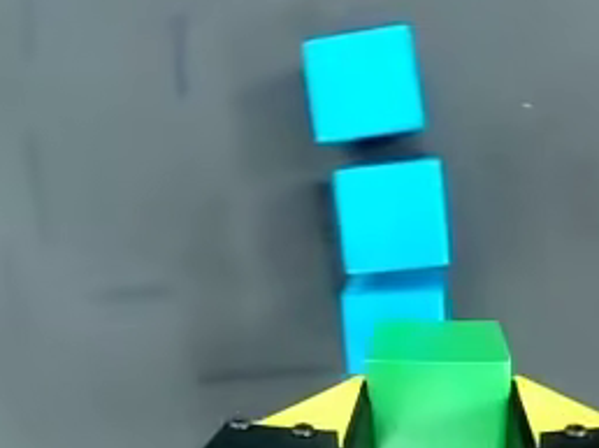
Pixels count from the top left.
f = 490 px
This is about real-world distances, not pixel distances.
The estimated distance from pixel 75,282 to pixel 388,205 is 15cm.
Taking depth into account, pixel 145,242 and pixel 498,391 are 14cm apart.
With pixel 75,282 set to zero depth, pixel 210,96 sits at -3cm.
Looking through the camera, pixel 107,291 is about 20cm away.
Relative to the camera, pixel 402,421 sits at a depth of 10cm.
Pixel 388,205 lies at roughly 13cm from the camera.
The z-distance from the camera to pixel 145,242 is 19cm.
